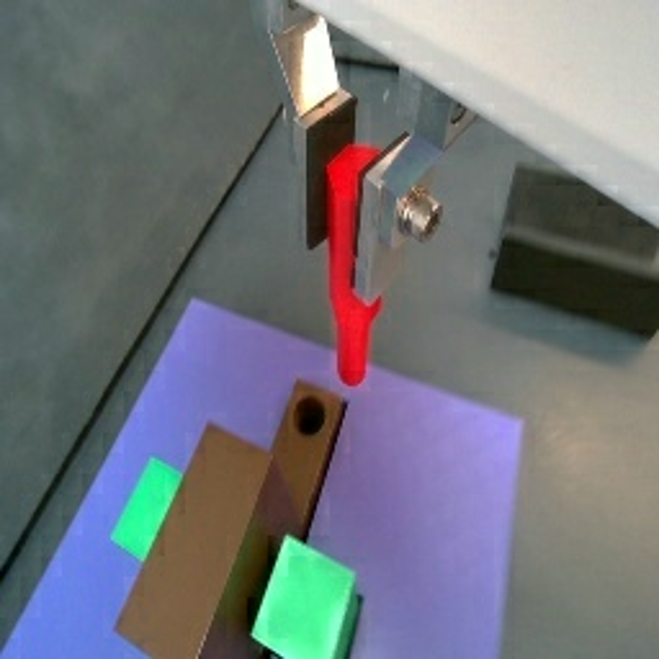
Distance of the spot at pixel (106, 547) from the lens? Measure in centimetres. Roughly 22.3 cm
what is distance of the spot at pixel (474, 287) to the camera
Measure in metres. Roughly 0.345 m
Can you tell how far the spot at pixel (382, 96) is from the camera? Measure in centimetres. Roughly 48.6 cm
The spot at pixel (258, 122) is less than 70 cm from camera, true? Yes
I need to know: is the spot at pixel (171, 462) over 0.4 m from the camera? No
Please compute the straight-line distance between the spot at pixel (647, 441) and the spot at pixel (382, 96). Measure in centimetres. Roughly 37.6 cm
